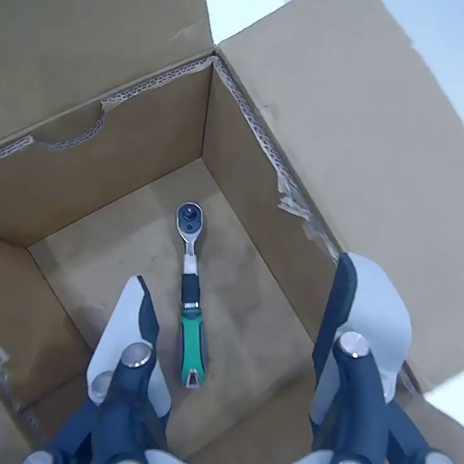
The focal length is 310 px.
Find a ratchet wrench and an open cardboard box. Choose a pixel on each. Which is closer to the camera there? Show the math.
Ratchet wrench: pixel (188, 300), depth: about 32.4 cm
Open cardboard box: pixel (364, 117), depth: about 21.5 cm
Comparison: 21.5 < 32.4
Closer: open cardboard box
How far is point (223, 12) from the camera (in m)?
0.402
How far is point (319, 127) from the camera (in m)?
0.217
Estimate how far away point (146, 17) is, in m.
0.178
